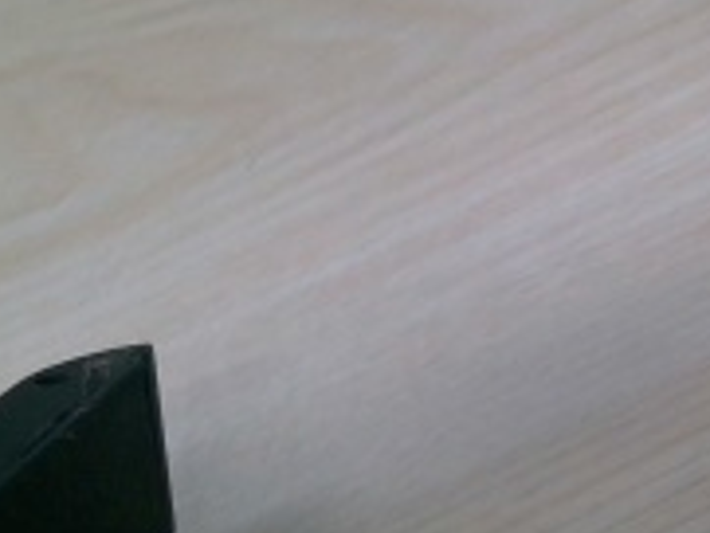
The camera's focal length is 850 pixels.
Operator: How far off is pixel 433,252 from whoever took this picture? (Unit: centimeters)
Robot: 13 centimeters.
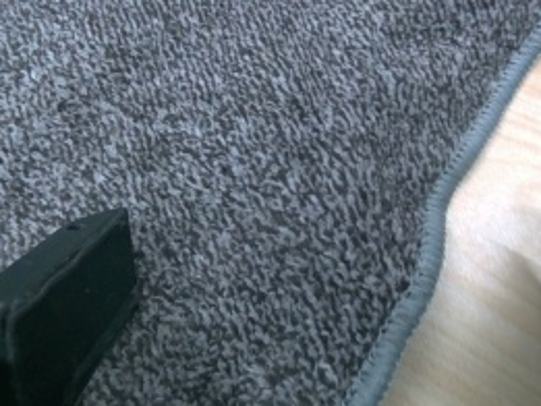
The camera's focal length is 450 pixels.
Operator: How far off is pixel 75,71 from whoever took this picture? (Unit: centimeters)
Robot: 11 centimeters.
